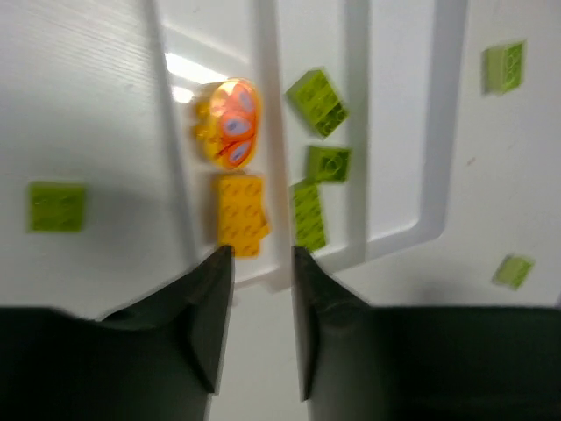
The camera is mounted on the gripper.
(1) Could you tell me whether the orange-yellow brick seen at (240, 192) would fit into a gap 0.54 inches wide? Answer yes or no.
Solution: No.
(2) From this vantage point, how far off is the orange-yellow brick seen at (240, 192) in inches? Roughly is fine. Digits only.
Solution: 10
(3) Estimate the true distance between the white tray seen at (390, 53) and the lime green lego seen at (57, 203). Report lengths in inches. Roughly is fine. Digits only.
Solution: 12
